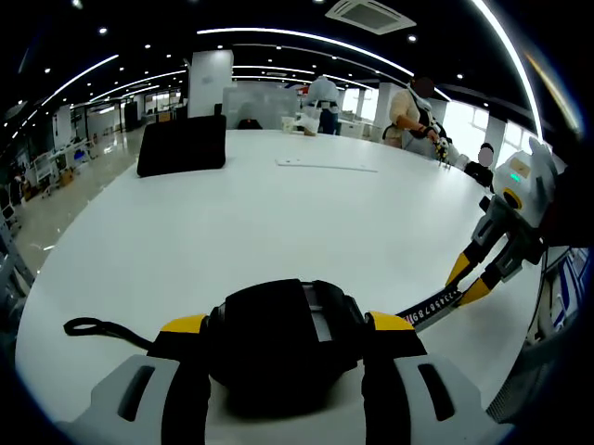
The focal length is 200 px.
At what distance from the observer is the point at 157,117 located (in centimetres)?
382.3

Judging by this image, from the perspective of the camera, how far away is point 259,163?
487mm

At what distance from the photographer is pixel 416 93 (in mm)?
1032

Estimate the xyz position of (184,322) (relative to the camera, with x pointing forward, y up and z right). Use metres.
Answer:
(0.078, -0.048, -0.054)

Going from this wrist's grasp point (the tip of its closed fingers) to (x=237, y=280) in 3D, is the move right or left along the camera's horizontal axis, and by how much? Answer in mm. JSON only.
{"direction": "left", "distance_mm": 60}

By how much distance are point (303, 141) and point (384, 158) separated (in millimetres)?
378

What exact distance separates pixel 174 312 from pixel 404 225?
0.367 metres

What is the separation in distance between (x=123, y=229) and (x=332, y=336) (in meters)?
0.322

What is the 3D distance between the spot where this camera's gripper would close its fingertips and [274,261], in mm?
107

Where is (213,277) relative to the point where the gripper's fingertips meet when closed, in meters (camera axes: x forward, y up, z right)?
(0.073, 0.003, -0.087)

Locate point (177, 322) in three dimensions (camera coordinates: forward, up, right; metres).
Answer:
(0.077, -0.048, -0.057)

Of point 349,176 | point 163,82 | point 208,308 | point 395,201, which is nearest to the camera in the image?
point 208,308

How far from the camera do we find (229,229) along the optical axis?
256mm

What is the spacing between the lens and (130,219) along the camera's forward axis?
245mm

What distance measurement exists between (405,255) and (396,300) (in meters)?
0.089

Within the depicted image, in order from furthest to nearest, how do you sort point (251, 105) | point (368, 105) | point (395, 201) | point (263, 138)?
point (368, 105)
point (251, 105)
point (263, 138)
point (395, 201)

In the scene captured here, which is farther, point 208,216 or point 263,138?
point 263,138

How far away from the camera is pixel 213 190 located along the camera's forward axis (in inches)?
13.55

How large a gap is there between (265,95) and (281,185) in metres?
0.941

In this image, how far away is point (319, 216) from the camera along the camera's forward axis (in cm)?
30.7

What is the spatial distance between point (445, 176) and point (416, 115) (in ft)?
2.255

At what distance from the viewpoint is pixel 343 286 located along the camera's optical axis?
198 millimetres

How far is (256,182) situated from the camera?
0.389m

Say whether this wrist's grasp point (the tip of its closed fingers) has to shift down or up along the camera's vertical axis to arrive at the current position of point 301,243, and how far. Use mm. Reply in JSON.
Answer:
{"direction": "up", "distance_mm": 35}

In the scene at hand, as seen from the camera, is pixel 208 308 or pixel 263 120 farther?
pixel 263 120

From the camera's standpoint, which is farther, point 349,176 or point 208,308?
point 349,176

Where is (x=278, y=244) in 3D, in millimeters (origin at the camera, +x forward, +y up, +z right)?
(243, -24, -17)
